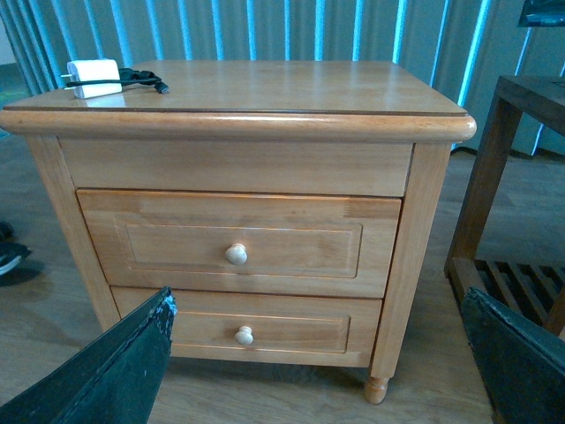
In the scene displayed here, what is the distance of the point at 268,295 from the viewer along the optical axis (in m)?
0.468

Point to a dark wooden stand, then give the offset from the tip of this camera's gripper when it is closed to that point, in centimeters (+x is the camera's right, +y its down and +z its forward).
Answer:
[494,150], offset (41.4, -15.3, 59.3)

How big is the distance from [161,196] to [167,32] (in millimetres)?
1357

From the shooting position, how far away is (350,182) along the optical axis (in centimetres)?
37.2

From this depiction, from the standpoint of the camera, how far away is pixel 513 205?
4.040 ft

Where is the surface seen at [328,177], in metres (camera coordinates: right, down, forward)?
(0.048, -0.041, 0.370)

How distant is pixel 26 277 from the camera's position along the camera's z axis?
0.888 meters

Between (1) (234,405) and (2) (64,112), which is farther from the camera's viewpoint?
(1) (234,405)

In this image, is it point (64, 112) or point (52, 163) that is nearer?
point (64, 112)

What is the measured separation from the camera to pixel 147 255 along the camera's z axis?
1.458 feet

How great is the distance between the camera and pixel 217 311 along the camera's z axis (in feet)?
1.615

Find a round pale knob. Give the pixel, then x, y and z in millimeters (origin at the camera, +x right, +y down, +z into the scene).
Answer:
[236,254], at (-54, 45, 410)

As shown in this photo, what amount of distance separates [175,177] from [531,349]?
35.8 centimetres

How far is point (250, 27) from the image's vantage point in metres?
1.454

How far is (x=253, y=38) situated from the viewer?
58.30 inches

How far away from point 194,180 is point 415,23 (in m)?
1.358

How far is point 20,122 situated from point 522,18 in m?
0.576

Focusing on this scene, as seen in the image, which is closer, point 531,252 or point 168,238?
point 168,238

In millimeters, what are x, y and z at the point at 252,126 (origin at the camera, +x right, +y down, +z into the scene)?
(-28, -85, 334)
